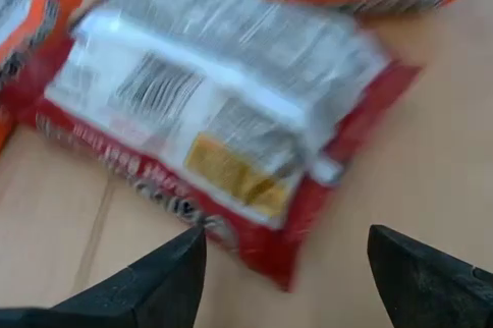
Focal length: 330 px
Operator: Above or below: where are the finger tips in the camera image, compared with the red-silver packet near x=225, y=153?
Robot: below
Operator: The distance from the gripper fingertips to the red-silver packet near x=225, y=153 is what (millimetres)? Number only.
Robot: 39
